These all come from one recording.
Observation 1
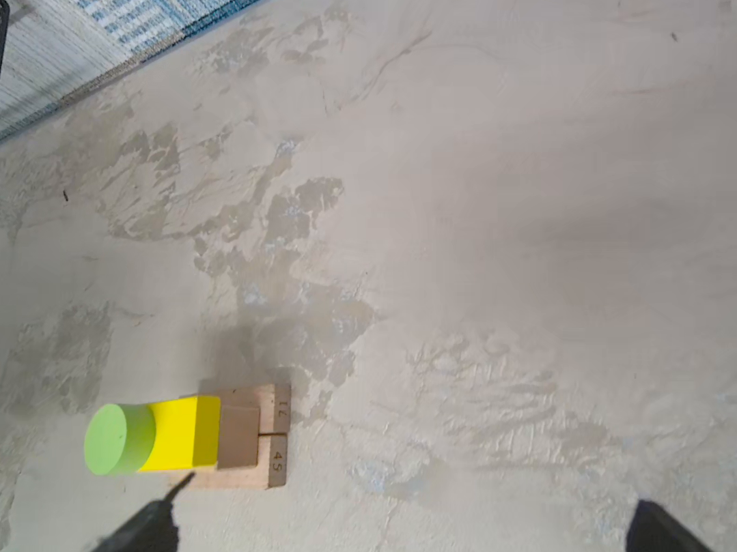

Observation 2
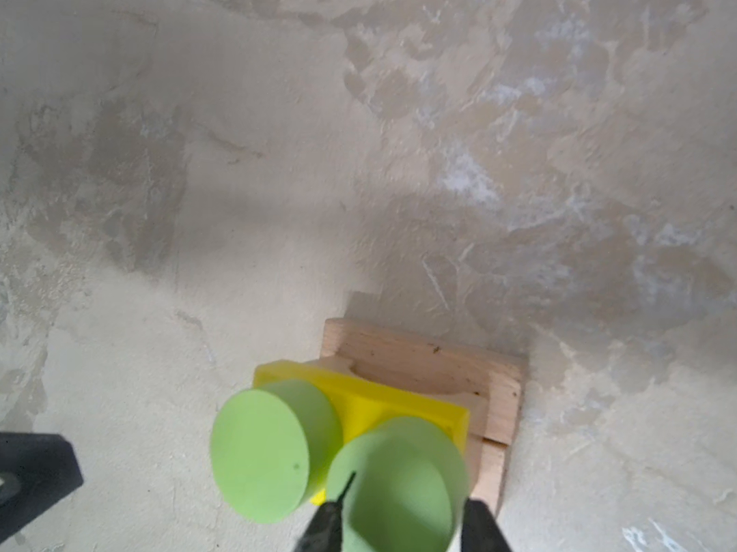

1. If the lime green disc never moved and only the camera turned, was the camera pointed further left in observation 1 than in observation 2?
no
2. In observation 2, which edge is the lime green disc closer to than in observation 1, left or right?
right
